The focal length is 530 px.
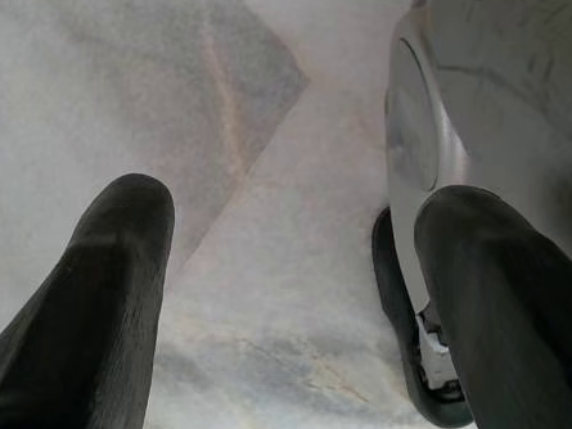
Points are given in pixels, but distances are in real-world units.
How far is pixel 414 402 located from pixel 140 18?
1.578 feet

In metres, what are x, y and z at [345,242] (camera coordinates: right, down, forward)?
(0.059, 0.027, 0.523)

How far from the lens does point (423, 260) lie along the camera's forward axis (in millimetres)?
106

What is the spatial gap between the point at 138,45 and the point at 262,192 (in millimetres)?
203

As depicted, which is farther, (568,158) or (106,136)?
(106,136)

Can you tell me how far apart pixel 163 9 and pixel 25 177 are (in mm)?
235

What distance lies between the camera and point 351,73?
50.9 cm

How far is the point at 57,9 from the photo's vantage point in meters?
0.53

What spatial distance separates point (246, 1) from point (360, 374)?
0.40 m

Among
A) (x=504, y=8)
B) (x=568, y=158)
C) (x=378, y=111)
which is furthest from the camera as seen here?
(x=378, y=111)

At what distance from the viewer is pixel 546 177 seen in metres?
0.11

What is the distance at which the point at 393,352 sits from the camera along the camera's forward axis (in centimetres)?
52.8

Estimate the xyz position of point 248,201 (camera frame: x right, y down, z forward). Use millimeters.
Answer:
(-39, -15, 526)

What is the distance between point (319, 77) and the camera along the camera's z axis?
512 millimetres

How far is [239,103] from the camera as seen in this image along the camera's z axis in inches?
20.43

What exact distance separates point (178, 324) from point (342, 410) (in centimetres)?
19.0

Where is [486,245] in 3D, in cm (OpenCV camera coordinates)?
(3.0, 0.5, 8.0)

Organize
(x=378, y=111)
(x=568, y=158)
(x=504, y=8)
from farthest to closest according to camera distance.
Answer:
(x=378, y=111) → (x=504, y=8) → (x=568, y=158)

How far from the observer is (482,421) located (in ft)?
0.27

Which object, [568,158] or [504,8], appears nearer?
[568,158]

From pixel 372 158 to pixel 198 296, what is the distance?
227 mm

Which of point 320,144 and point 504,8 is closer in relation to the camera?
point 504,8

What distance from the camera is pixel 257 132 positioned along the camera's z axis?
52.0cm
